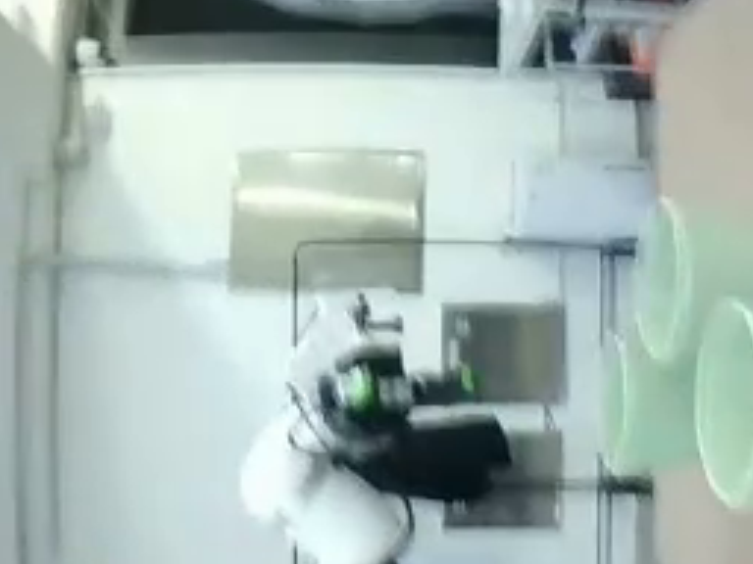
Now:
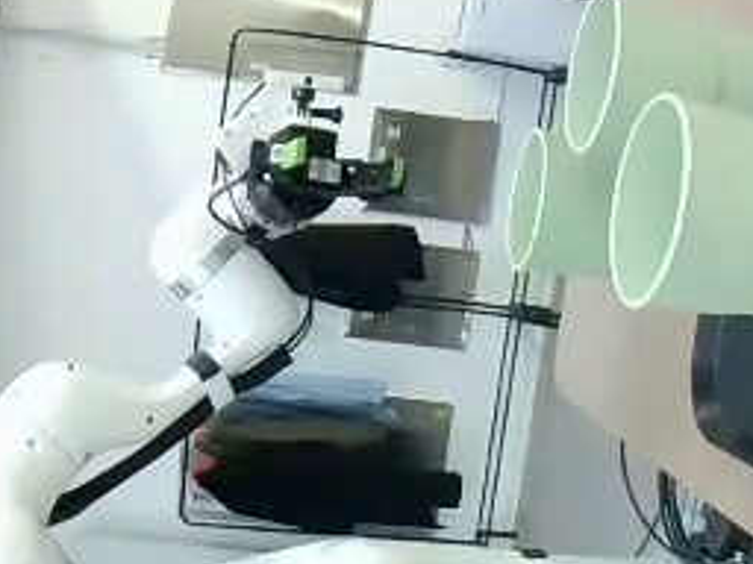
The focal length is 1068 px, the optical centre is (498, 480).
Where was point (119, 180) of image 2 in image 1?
[200, 402]
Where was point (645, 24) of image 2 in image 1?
[704, 231]
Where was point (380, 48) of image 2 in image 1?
[438, 244]
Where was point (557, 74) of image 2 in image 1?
[613, 249]
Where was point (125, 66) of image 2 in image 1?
[191, 289]
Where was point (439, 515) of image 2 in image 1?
out of view
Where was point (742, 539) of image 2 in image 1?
out of view
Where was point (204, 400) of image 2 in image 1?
out of view
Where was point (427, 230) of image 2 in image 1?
[508, 417]
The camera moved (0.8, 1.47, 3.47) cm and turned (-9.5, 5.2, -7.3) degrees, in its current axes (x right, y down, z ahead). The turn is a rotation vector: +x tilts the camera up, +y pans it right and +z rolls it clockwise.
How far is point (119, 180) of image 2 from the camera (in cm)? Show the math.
Same point in image 1: (200, 402)
Lens distortion: too large to triangulate
Depth ≈ 391.7 cm
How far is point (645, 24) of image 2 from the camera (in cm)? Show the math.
Same point in image 1: (704, 231)
Lens distortion: too large to triangulate
Depth ≈ 46.8 cm
